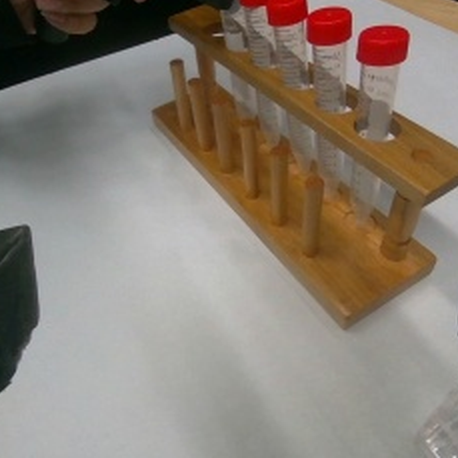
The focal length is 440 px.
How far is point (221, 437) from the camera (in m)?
0.208
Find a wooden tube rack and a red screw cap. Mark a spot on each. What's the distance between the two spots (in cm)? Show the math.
Wooden tube rack: pixel (355, 263), depth ≈ 24.8 cm
Red screw cap: pixel (287, 3), depth ≈ 21.9 cm
Difference in the image plane ≈ 14.2 cm
Depth difference = 24.8 - 21.9 = 2.9 cm
Total distance = √(difference in the image plane² + depth difference²) = √(14.2² + 2.9²) = 14.5 cm
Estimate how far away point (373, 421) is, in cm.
20.5
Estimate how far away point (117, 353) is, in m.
0.242
